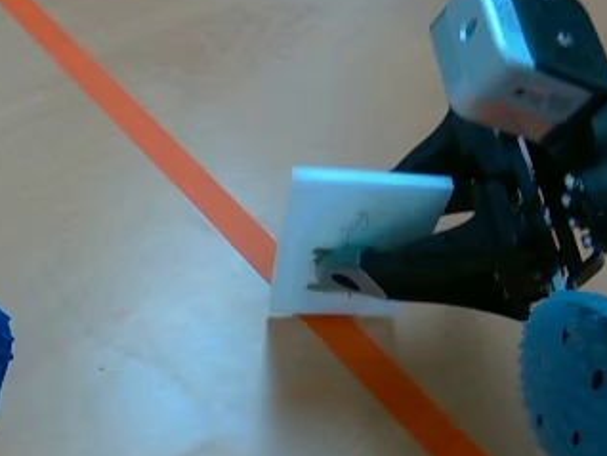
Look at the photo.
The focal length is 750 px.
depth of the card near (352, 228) 11.9 inches.
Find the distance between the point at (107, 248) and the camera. 14.3 inches.
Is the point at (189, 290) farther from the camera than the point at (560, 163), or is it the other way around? The point at (189, 290).
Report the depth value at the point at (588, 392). 4.2 inches.
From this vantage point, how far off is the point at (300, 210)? 11.6 inches.
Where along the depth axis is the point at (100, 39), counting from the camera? 18.3 inches.
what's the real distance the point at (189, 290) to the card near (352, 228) 3.7 inches.
